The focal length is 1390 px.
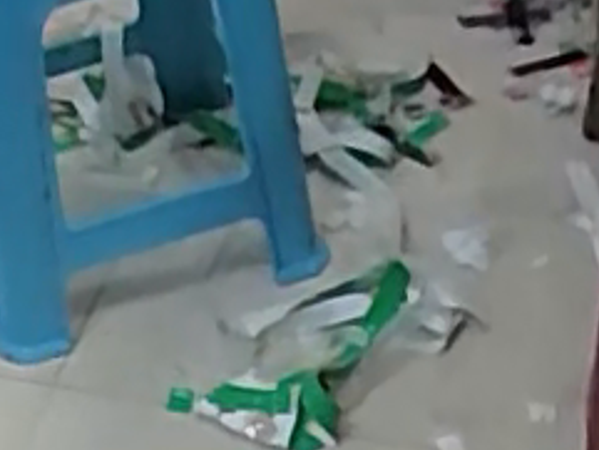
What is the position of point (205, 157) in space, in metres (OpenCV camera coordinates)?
(-0.113, -0.080, 1.656)

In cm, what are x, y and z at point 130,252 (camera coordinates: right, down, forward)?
(-17.6, 2.8, 143.3)

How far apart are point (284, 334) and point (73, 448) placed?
24.2 centimetres

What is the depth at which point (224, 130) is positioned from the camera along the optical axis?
1.660 meters

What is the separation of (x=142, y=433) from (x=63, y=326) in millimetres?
193

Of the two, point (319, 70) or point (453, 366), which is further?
point (319, 70)

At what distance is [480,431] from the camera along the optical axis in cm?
136.3

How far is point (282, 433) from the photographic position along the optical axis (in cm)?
132.7

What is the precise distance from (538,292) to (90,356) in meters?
0.470

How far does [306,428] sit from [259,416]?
49mm

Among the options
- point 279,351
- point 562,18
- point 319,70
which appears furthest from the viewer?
point 562,18

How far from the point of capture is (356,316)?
143.4 centimetres

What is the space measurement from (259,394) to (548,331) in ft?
0.981

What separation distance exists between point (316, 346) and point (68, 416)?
0.856 ft

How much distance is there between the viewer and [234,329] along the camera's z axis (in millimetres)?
1430

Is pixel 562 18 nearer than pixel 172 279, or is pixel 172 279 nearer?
pixel 172 279

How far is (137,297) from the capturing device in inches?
58.00

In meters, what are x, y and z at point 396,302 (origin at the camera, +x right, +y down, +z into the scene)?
(0.098, 0.079, 1.439)

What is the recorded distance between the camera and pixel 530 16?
187.6 cm

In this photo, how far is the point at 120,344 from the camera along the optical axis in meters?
1.415

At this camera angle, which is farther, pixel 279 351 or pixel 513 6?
pixel 513 6

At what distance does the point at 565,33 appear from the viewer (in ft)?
6.123

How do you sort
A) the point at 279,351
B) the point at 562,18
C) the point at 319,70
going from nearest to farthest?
the point at 279,351 < the point at 319,70 < the point at 562,18
